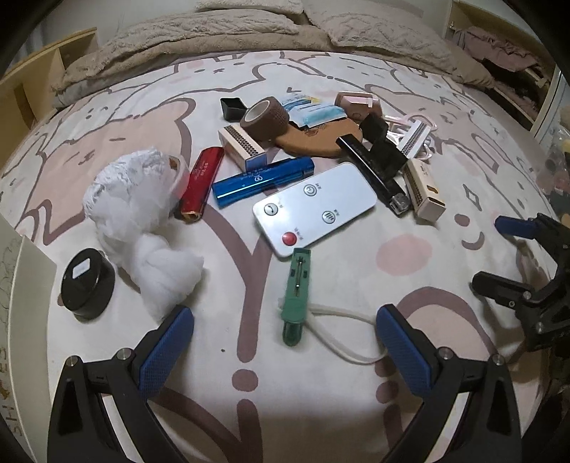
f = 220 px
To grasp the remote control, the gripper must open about 3.9 cm.
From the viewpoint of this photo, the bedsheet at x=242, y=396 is 8.9 cm away.
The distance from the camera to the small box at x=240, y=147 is 16.2 cm.
